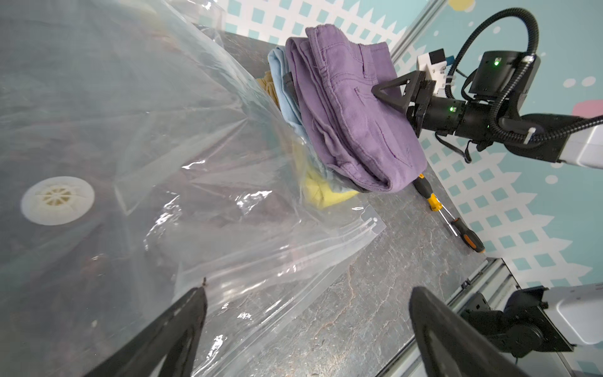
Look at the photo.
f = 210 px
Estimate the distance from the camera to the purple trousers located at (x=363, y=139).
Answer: ~11.5 inches.
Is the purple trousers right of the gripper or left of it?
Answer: Right.
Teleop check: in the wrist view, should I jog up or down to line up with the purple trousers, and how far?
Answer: 0.3 inches up.
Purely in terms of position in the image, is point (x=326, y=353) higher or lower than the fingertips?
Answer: Lower.
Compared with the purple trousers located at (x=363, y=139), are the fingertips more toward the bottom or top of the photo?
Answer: Bottom.
